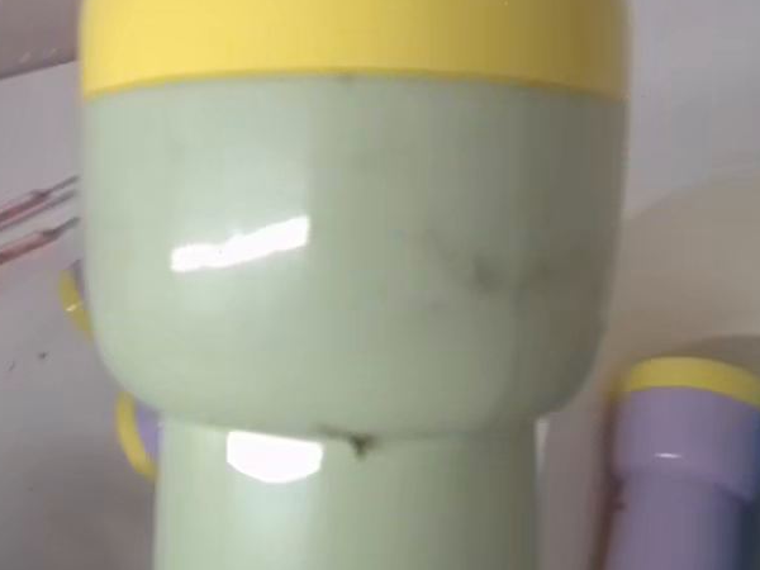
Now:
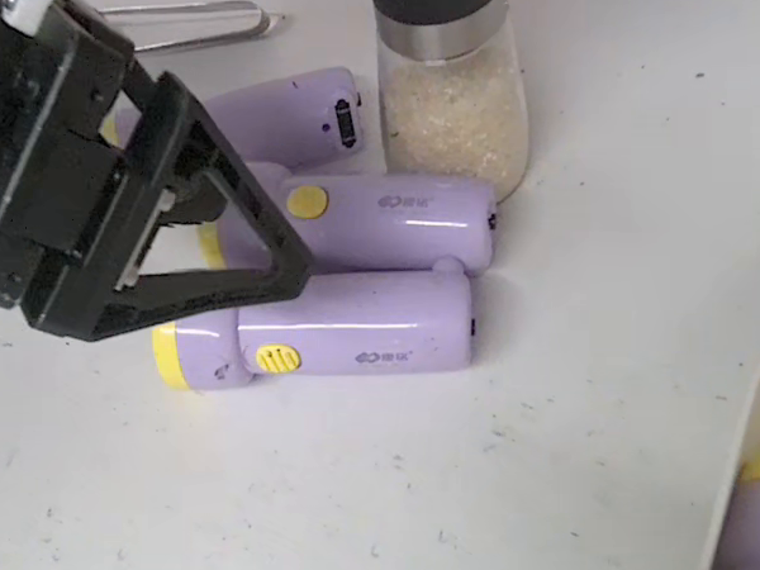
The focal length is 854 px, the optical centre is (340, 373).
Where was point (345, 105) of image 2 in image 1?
hidden
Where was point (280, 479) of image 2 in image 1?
hidden
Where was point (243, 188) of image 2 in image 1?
moved
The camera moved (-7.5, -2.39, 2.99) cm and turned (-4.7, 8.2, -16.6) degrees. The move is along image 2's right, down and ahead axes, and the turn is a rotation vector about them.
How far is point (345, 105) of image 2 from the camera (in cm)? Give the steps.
Match in image 1: hidden, so can't triangulate
Depth ≈ 38.3 cm
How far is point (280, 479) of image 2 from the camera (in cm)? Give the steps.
Match in image 1: hidden, so can't triangulate
Depth ≈ 32.7 cm
